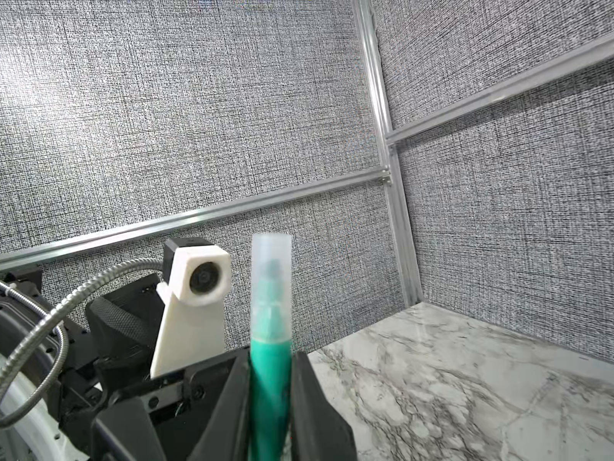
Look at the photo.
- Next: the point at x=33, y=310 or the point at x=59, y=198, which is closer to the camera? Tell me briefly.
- the point at x=33, y=310
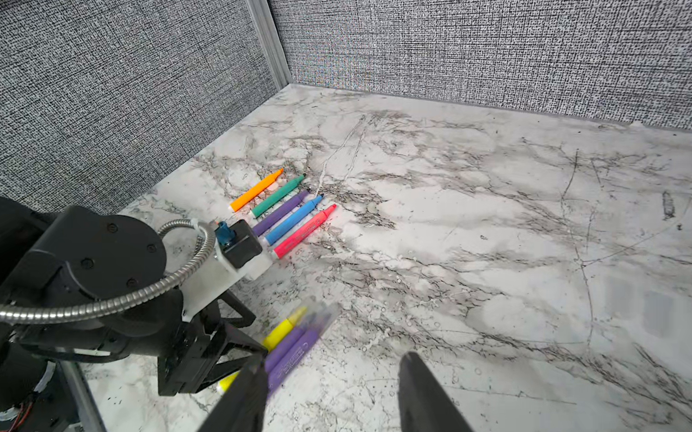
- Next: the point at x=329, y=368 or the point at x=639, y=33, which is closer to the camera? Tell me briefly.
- the point at x=329, y=368
